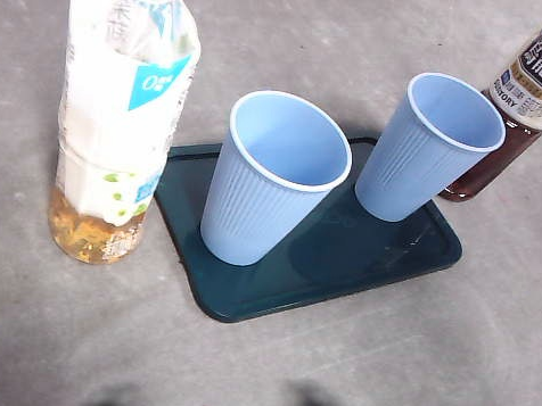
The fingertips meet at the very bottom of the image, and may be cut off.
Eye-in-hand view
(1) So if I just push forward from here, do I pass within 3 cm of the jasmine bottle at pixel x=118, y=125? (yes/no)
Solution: no
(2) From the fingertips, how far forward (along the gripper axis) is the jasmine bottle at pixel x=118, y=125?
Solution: 6.4 in
